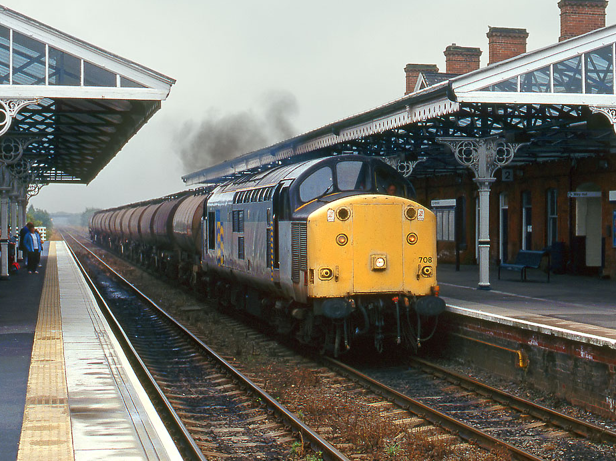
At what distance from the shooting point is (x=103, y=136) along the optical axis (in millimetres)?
21839

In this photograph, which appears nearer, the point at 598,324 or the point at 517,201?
the point at 598,324

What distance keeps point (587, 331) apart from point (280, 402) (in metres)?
3.97

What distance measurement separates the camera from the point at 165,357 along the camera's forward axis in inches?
553

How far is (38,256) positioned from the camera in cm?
3076

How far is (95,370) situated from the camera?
405 inches

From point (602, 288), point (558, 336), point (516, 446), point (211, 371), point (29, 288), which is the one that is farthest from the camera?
point (29, 288)

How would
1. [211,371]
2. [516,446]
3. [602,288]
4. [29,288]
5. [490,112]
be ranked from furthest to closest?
[29,288]
[602,288]
[490,112]
[211,371]
[516,446]

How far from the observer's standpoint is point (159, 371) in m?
12.6

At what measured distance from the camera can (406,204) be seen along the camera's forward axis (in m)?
12.4

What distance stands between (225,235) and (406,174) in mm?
5922

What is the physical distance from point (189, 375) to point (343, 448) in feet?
15.7

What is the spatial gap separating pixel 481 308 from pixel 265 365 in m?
3.73

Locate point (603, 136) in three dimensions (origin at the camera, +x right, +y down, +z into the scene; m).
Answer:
(6.60, -2.11, 18.70)

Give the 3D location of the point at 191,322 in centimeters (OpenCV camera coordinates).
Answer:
(-258, 203, 1865)

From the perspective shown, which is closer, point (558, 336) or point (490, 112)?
point (558, 336)

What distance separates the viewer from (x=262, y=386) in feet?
36.6

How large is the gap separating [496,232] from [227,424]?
20.3 meters

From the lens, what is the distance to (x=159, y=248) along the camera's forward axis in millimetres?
30884

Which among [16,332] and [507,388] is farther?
[16,332]

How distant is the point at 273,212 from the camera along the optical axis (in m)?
13.2

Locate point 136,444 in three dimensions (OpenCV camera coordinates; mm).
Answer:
(-1402, 1750, 6906)

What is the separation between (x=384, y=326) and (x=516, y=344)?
7.19ft
